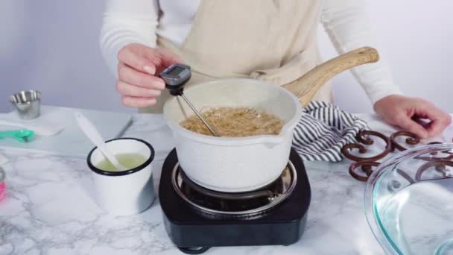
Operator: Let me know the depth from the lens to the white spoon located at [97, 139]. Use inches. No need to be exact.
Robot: Its depth is about 32 inches.
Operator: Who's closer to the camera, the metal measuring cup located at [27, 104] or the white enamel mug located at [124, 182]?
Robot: The white enamel mug is the nearer one.
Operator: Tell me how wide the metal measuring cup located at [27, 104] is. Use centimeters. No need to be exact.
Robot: About 5 centimeters, judging by the image.
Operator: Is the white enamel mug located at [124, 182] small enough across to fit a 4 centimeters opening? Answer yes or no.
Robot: No
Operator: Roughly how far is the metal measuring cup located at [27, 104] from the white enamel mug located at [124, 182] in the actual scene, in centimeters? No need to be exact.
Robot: I get 31 centimeters.
